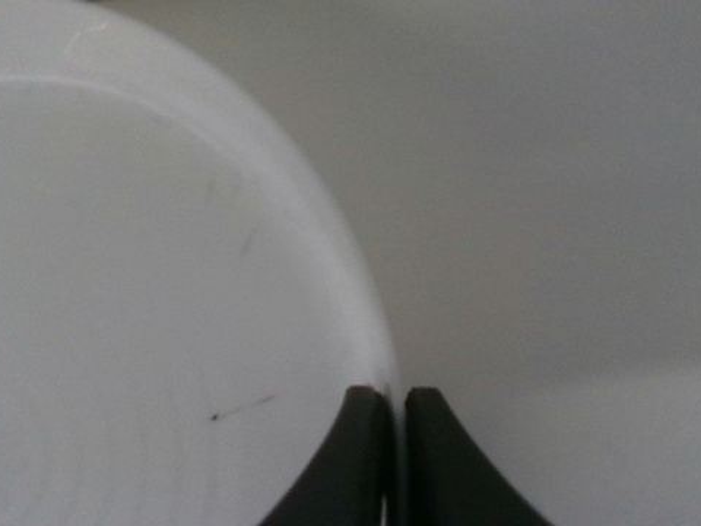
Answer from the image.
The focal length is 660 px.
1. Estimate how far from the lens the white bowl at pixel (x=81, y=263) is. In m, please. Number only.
0.151
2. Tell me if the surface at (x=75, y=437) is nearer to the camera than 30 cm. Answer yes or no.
Yes.
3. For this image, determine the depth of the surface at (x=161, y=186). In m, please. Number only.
0.151
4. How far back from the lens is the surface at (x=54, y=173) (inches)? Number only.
6.0
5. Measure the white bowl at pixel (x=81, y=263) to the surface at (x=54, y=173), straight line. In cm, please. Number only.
2.2
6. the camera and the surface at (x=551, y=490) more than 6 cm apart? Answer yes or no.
Yes.
